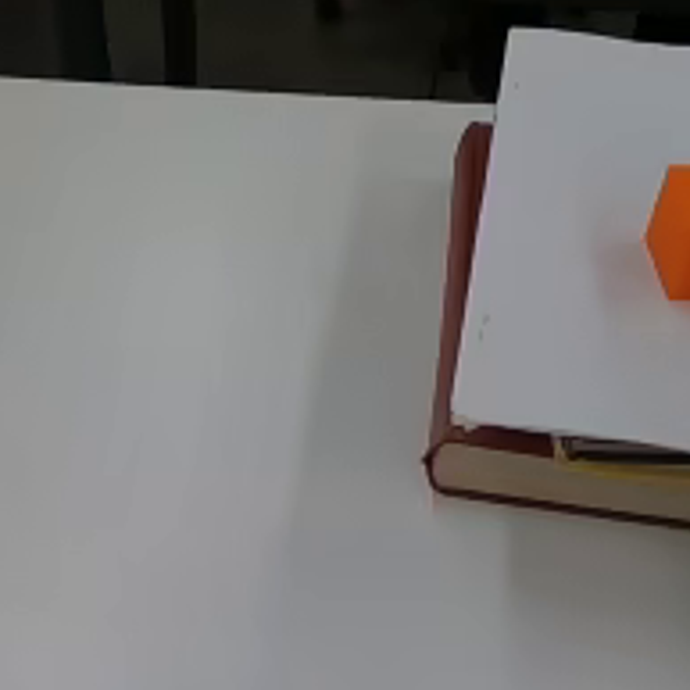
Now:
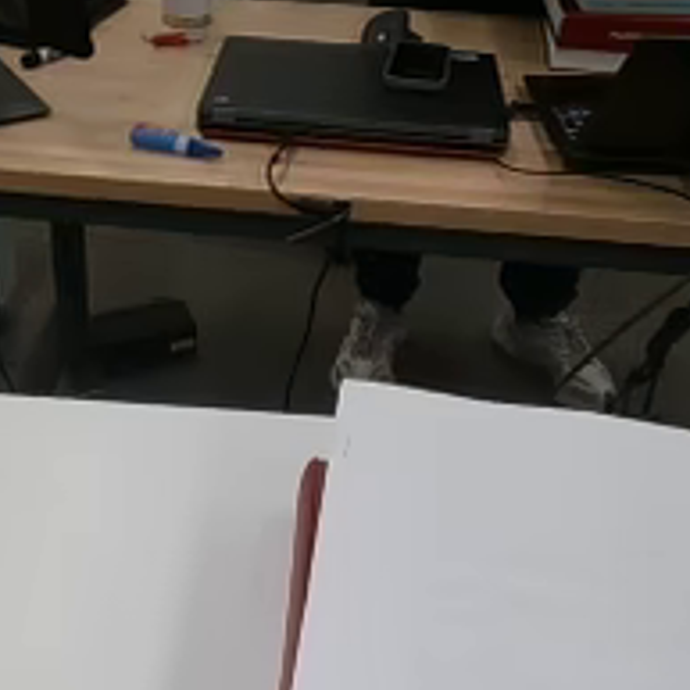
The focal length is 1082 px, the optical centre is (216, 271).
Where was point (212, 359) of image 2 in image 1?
hidden
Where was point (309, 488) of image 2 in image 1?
[468, 147]
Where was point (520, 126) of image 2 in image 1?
out of view
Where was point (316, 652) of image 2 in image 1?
[496, 235]
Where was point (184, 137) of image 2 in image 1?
out of view
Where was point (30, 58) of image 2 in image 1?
out of view
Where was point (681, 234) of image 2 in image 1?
out of view
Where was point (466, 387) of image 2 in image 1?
hidden
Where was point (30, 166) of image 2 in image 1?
out of view
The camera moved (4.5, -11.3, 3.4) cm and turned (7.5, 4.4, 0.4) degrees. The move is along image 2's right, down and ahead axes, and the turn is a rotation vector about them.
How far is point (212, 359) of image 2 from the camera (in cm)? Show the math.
Same point in image 1: hidden, so can't triangulate
Depth by eye ≈ 206.5 cm
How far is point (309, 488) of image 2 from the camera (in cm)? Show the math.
Same point in image 1: (468, 147)
Lens distortion: small
With the camera's turn undone = (468, 147) rotated by (-7.5, -4.4, -0.4) degrees = (380, 289)
Parallax in y = 289 − 488 = -199 px
Pixels from centre = 289 − 271 = 18 px
Depth = (focal length × move down − pixels from centre × move ahead) / parallax = (1082 × (-11.3) − 18 × 3.4) / (-199) = (-12226.6 − 61.2) / (-199) = -12287.8 / (-199) = 61.7 cm
